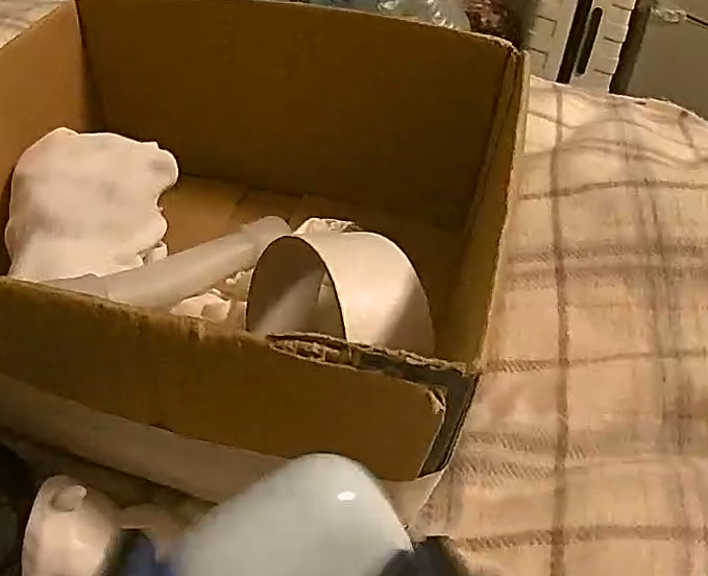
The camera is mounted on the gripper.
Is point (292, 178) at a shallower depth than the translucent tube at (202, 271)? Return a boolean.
false
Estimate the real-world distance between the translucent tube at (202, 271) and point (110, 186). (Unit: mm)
55
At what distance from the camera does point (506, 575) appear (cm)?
17.2
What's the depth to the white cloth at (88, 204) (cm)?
24.8
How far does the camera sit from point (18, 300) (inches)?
6.0
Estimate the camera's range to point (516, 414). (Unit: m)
0.251
